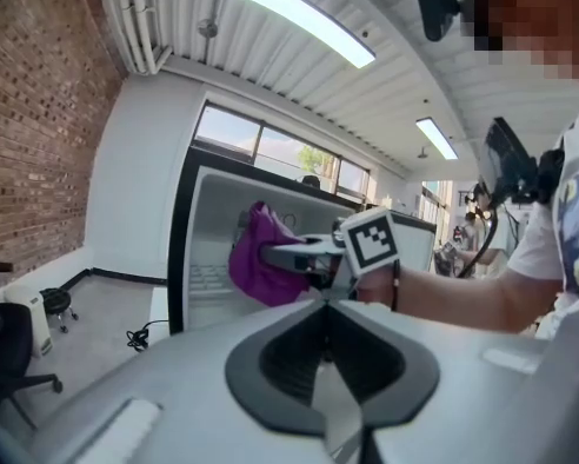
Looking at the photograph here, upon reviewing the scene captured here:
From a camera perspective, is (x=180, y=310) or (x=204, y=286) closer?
(x=180, y=310)

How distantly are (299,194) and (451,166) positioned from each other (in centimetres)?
412.8

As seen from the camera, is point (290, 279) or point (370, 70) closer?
point (290, 279)

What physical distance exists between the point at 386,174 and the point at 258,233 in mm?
3927

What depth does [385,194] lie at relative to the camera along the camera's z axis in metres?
3.385

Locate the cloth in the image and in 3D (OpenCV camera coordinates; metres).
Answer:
[248, 262], at (-0.063, 0.046, 0.276)

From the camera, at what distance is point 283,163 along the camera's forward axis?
2.734 metres

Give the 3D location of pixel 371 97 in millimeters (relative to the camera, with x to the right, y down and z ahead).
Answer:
(939, -1645, 1645)

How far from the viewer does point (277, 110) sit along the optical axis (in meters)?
2.186

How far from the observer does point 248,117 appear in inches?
91.23

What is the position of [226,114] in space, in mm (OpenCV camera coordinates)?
(-947, -1622, 2198)

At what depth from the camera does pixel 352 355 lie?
0.265ft

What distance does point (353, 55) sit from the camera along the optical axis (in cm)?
86.6

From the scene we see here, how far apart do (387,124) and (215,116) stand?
2496mm

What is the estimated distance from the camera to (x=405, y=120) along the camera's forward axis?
1854 millimetres

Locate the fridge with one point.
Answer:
(208, 238)

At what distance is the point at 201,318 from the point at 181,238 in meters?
0.341

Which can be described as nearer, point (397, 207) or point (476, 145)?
point (476, 145)

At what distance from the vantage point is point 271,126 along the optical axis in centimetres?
250.0
